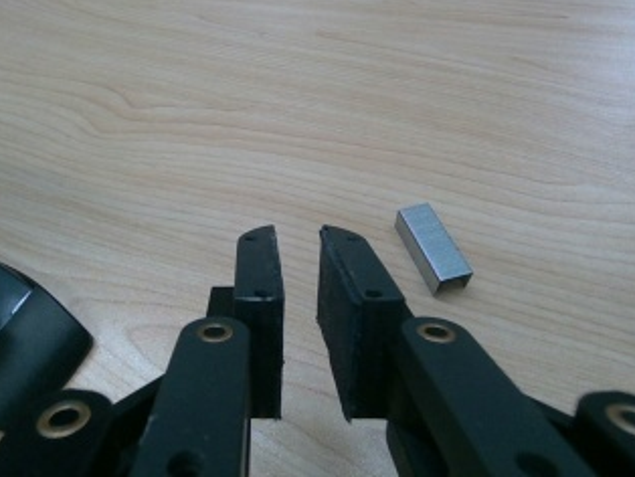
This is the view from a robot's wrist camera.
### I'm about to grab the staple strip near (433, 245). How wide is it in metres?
0.015 m

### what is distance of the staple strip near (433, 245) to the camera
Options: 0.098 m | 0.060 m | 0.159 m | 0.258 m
0.159 m

